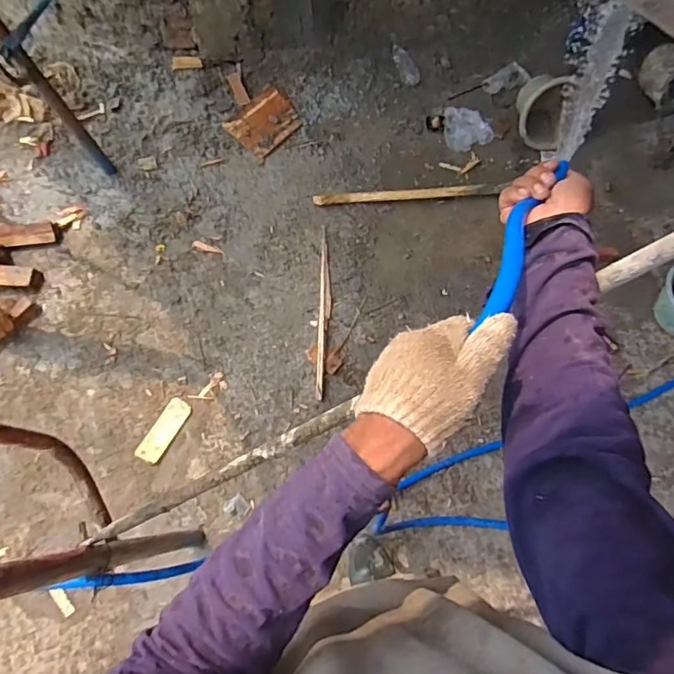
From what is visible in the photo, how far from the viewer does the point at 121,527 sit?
2.733ft

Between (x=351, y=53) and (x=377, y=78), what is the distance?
15.4 centimetres

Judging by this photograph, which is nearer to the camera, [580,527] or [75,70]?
[580,527]

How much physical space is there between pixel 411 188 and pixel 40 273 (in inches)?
48.64

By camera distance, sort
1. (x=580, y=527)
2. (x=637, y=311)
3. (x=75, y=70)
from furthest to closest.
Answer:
(x=75, y=70)
(x=637, y=311)
(x=580, y=527)

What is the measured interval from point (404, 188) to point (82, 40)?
1331 mm

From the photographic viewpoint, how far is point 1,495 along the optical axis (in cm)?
147.3

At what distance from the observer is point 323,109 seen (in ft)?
6.07

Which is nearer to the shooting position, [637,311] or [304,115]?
[637,311]

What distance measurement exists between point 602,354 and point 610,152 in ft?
5.83

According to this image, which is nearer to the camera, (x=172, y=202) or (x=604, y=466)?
(x=604, y=466)

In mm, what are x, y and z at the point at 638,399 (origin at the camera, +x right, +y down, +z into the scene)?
(914, 184, 1460)

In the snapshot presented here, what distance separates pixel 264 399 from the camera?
1.51m

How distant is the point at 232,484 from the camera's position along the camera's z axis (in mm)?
1433

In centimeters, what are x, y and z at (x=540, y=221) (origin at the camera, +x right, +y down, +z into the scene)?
(20.1, -11.4, 46.9)

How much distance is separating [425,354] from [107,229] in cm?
164.0

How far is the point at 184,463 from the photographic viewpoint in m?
1.47

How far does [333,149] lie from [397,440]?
5.367 feet

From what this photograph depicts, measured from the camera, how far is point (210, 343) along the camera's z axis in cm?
158.0

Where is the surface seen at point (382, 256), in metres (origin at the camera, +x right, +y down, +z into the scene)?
(0.156, -0.272, 1.634)

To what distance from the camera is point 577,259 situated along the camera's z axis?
0.44m

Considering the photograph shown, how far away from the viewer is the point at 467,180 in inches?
65.93

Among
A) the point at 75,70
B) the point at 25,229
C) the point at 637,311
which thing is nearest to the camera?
the point at 637,311
